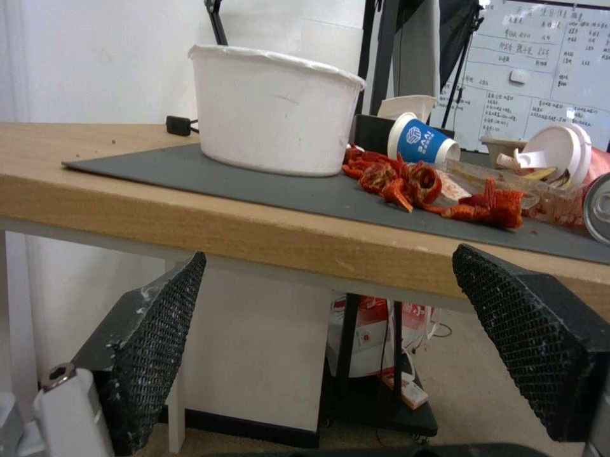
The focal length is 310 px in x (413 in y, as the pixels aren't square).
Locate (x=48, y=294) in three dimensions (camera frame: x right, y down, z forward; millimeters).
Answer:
(-731, 131, 879)

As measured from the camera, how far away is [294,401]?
1082 mm

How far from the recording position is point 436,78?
1.364 m

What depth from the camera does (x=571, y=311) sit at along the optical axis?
3.26 inches

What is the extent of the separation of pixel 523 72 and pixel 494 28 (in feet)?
1.122

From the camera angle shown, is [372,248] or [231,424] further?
[231,424]

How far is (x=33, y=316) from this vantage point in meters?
0.850

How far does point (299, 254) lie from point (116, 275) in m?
1.030

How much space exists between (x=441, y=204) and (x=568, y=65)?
2871 millimetres

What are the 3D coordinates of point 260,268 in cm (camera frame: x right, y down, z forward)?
(-2.7, 1.6, 19.0)

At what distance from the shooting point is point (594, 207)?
268 millimetres

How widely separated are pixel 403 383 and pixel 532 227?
1058mm

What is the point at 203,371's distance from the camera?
1.070m

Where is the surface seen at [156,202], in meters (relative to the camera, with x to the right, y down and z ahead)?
(-0.087, -0.013, 0.183)

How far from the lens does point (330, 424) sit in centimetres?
113.2

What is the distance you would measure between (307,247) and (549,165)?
0.393m

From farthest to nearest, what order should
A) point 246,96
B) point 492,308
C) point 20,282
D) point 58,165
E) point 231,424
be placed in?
point 231,424
point 20,282
point 246,96
point 58,165
point 492,308

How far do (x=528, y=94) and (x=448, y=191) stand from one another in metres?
2.705

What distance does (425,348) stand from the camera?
1.614 meters

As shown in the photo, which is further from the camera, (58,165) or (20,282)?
(20,282)

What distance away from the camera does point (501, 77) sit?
2.372 metres

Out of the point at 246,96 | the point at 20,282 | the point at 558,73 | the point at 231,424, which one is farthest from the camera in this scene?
the point at 558,73

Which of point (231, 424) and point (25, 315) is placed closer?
point (25, 315)
